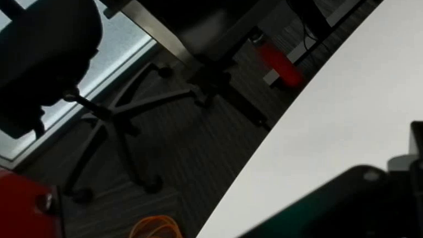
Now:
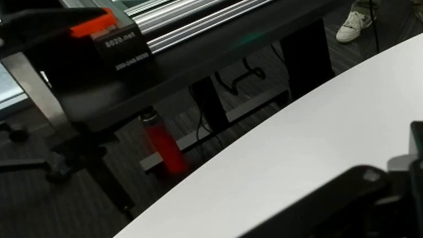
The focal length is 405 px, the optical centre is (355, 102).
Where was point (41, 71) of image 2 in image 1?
[156, 13]
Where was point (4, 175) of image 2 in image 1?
[165, 106]
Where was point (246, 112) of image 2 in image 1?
[345, 14]
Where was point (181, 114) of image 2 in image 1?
[286, 28]
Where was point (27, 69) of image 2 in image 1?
[145, 14]
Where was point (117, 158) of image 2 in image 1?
[243, 78]
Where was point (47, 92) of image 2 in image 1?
[167, 32]
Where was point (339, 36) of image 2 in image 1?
out of view
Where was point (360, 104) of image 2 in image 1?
out of view
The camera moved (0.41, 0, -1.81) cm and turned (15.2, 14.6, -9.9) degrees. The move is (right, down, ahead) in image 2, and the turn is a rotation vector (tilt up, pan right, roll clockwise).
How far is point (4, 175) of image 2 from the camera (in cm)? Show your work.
Match in image 1: (165, 106)
Lens distortion: small
With the camera's turn undone = (165, 106) rotated by (-15.2, -14.6, 9.9) degrees = (2, 176)
Disparity in x = 2 - 4 = -2 px, too small to triangulate
Depth: about 154.6 cm
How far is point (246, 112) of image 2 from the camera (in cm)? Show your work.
Match in image 1: (345, 14)
Lens distortion: small
With the camera's turn undone = (345, 14) rotated by (-15.2, -14.6, 9.9) degrees = (247, 112)
Disparity in x = 247 - 246 = 1 px, too small to triangulate
Depth: about 159.1 cm
